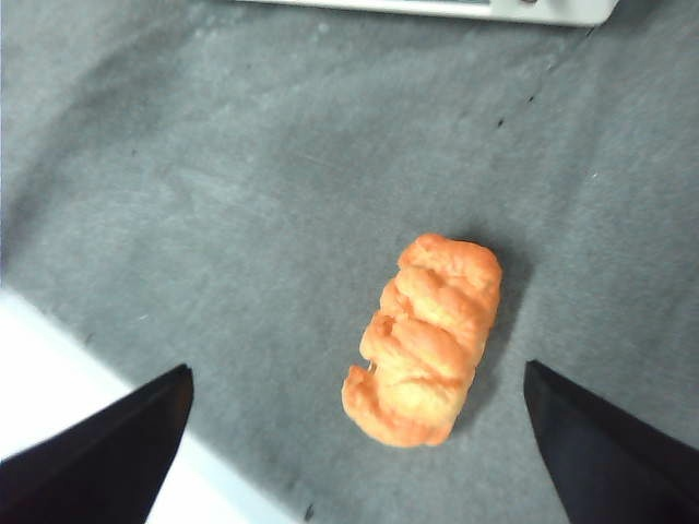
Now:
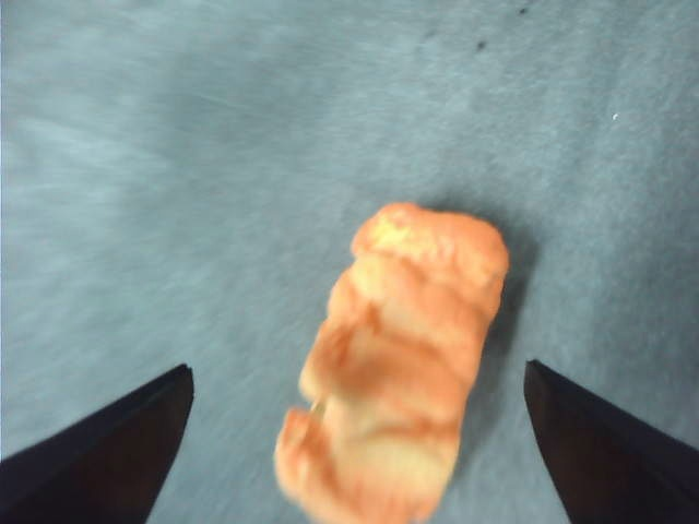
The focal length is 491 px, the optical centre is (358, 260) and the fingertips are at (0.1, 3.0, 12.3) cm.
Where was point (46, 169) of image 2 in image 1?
[195, 205]
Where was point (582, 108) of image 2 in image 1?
[570, 169]
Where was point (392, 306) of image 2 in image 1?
[419, 300]
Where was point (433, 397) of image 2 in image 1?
[443, 360]
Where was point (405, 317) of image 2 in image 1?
[427, 307]
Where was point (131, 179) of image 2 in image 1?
[252, 213]
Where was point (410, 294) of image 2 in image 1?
[430, 292]
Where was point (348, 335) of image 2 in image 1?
[392, 319]
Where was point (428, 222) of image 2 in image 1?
[447, 246]
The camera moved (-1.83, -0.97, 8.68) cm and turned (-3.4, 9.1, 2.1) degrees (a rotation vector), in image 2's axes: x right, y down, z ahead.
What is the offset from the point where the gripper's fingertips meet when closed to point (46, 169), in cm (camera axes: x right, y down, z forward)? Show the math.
Same point in image 1: (195, 205)
Lens distortion: small
Without the rotation = (195, 205) rotated by (3.4, -9.1, -2.1) degrees = (98, 178)
Parallax in x = 98 - 46 = 52 px
Pixels from centre = 98 - 358 = -260 px
Depth = (focal length * move right - pixels from centre * move ahead) / parallax = (491 * (-1.83) - (-260) * 8.68) / 52 = (-898.53 - (-2256.8)) / 52 = 1358.27 / 52 = 26.1 cm
Right of the camera ≈ -16.4 cm
Down from the camera ≈ -4.8 cm
From the fingertips = (right, down, depth) - fingertips = (-16.4, -4.8, 26.1) - (0.1, 3.0, 12.3) = (-16.5, -7.8, 13.8) cm
Is that point where the fingertips would close? no
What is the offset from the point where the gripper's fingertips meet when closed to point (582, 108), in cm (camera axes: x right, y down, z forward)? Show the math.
Same point in image 1: (570, 169)
Lens distortion: small
Without the rotation = (570, 169) rotated by (3.4, -9.1, -2.1) degrees = (481, 138)
Parallax in x = 481 - 582 = -101 px
Pixels from centre = 481 - 358 = 123 px
Depth = (focal length * move right - pixels from centre * move ahead) / parallax = (491 * (-1.83) - 123 * 8.68) / (-101) = (-898.53 - 1067.64) / (-101) = -1966.17 / (-101) = 19.5 cm
Right of the camera = (x - centre x) * depth / focal length = (582 - 358) * 19.5 / 491 = 8.9 cm
Down from the camera = (y - centre y) * depth / focal length = (108 - 260) * 19.5 / 491 = -6.0 cm
From the fingertips = (right, down, depth) - fingertips = (8.9, -6.0, 19.5) - (0.1, 3.0, 12.3) = (8.8, -9.0, 7.2) cm
Is that point where the fingertips would close? no
